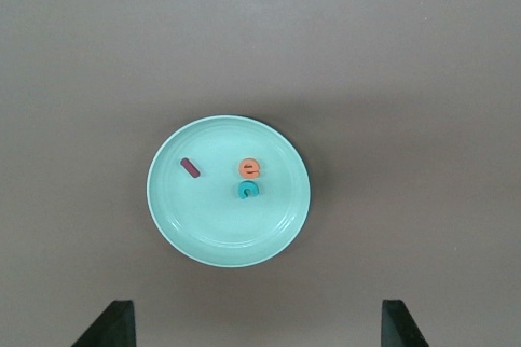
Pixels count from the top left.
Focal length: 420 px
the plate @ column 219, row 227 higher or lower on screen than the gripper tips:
higher
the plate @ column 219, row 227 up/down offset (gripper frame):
down: 6.9cm
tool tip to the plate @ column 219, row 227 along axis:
36.9cm
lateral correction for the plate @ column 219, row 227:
left: 7.6cm
